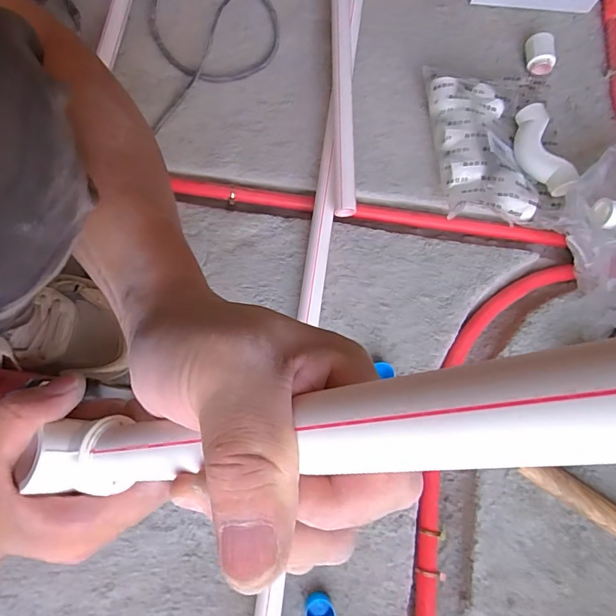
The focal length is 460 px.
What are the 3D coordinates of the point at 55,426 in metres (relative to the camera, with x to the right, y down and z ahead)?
(-0.126, 0.058, 0.229)

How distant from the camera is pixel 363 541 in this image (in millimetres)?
491

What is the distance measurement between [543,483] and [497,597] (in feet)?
0.393

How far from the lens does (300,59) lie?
63.3cm

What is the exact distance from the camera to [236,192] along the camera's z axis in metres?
0.586

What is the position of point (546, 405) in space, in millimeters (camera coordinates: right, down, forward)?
(50, 20, 102)

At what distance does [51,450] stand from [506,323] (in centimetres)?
51.6

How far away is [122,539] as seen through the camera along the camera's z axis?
0.479 meters

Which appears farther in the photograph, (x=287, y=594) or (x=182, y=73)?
(x=182, y=73)

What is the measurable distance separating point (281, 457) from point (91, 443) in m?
0.130

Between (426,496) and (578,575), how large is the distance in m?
0.161

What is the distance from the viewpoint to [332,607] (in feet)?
1.549

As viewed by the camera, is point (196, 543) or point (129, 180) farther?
point (196, 543)

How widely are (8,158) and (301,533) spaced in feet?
0.469

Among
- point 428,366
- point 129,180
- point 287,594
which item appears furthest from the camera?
point 428,366

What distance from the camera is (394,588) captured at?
484mm

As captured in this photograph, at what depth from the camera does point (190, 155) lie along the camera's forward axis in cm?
58.8

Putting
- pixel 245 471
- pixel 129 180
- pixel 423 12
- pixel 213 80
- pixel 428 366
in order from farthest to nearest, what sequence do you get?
1. pixel 423 12
2. pixel 213 80
3. pixel 428 366
4. pixel 129 180
5. pixel 245 471

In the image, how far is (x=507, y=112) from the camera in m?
0.604

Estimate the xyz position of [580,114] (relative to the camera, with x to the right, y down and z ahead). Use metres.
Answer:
(0.373, -0.267, 0.631)

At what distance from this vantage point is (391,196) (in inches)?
23.55

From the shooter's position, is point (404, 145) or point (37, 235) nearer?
point (37, 235)
